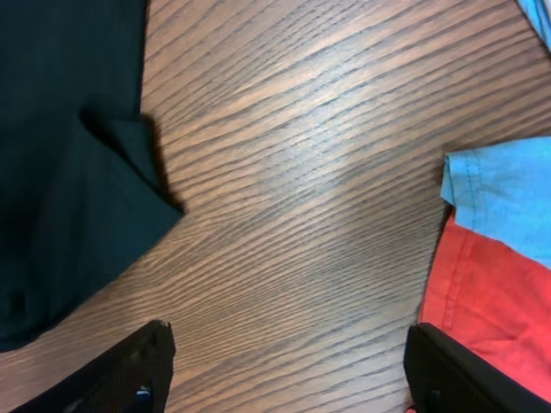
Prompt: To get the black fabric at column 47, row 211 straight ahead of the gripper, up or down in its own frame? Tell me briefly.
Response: Move down.

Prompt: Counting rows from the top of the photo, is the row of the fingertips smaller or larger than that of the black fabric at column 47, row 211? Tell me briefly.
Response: The row number is larger for the fingertips.

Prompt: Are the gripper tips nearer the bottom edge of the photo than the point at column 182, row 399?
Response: Nope.

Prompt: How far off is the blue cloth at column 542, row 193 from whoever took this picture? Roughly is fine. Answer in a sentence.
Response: Measured from the camera, the blue cloth at column 542, row 193 is 19 centimeters away.

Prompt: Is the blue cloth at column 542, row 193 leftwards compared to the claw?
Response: nope

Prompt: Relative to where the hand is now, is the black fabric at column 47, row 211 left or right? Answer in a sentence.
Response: To center on the black fabric at column 47, row 211, the arm must translate left.

